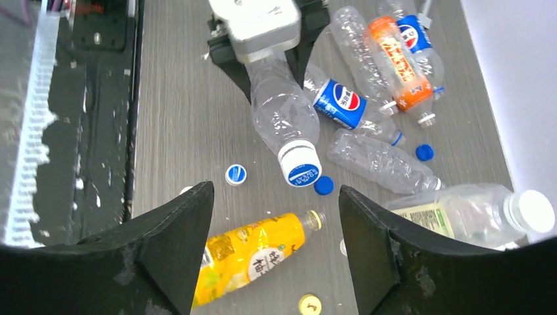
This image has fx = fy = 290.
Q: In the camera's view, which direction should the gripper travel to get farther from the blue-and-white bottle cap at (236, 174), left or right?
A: Right.
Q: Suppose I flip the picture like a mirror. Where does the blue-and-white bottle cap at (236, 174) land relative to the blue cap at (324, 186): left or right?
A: Right.
